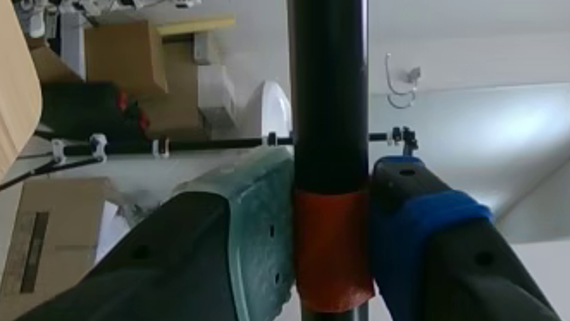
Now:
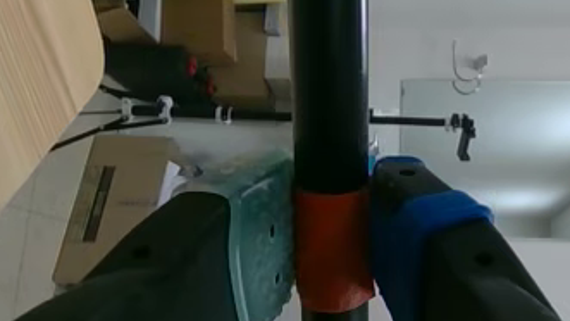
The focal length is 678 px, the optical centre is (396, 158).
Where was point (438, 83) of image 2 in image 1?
[373, 100]
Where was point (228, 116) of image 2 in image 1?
[165, 149]
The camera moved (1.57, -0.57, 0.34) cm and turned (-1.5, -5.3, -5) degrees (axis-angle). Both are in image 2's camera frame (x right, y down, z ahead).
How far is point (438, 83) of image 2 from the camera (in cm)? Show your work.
Match in image 1: (373, 100)
Lens distortion: small
Corrected for the turn = (373, 100) rotated by (1.5, 5.3, 5) degrees = (442, 83)
Shift in x = 442 − 438 = 4 px, too small to triangulate
Depth ≈ 267.1 cm
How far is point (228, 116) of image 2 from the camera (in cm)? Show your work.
Match in image 1: (165, 149)
Lens distortion: small
Corrected for the turn = (165, 149) rotated by (1.5, 5.3, 5) degrees = (235, 115)
Shift in x = 235 − 228 = 7 px, too small to triangulate
Depth ≈ 162.9 cm
